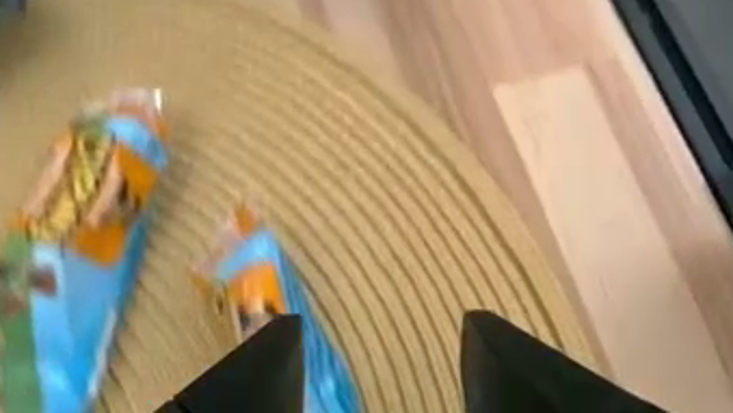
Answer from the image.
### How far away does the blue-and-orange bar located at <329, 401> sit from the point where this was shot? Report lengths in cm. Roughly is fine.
18 centimeters

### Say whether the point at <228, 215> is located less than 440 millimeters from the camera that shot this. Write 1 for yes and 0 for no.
1

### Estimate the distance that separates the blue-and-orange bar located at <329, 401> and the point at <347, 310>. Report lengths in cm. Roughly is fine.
3 centimeters

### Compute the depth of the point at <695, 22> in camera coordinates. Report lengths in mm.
264 millimeters

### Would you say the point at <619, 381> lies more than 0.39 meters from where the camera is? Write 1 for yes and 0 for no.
0

